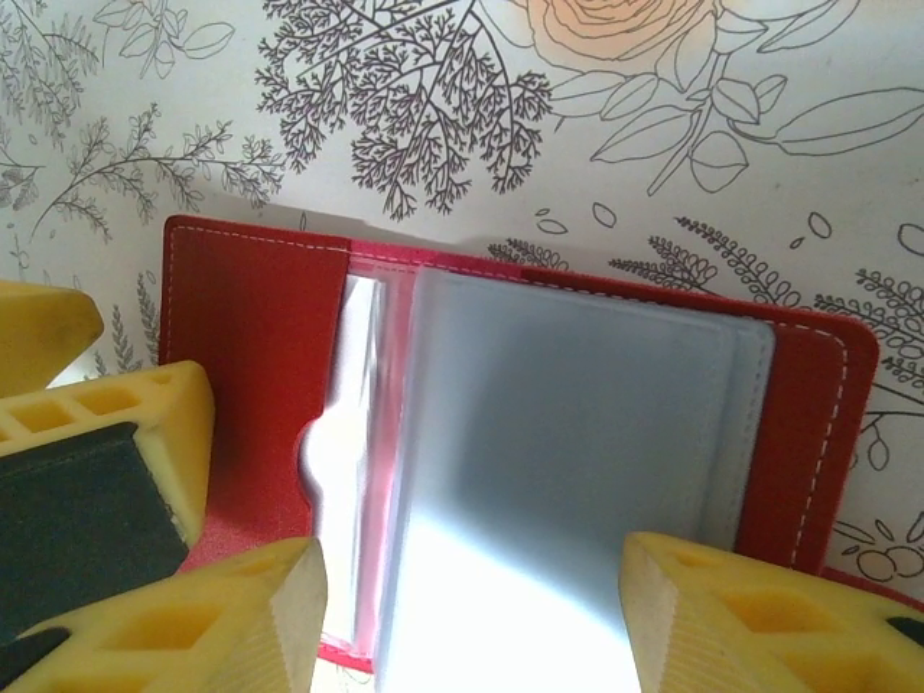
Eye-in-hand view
Compute the displacement from the fingertips to the red card holder at [251, 292] in the end-effector frame. (Unit: inches) 2.1 inches to the left, then 1.0 inches up, then 2.4 inches forward
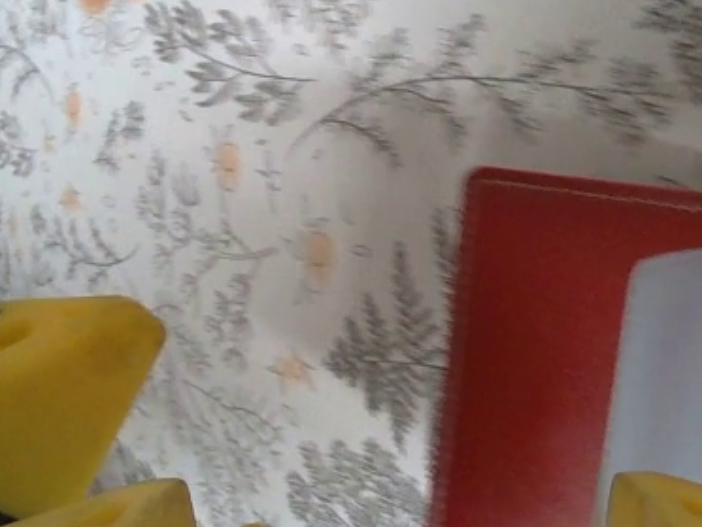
Compute the displacement from the fingertips to the red card holder at [551, 246] in the end-effector frame. (Unit: inches) 1.3 inches to the right, then 0.0 inches up, then 2.9 inches forward
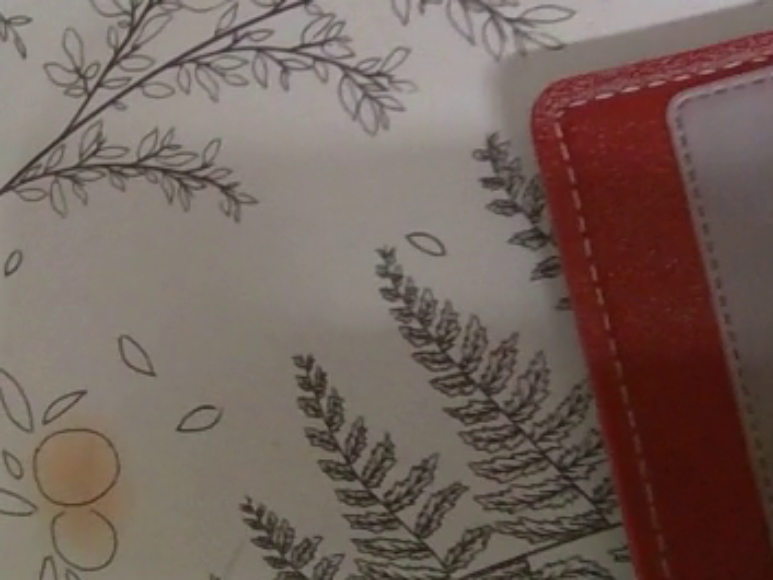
Compute the displacement from the fingertips to the red card holder at [706, 546] in the end-effector frame. (Unit: inches) 1.5 inches to the right, then 0.4 inches down, then 0.1 inches forward
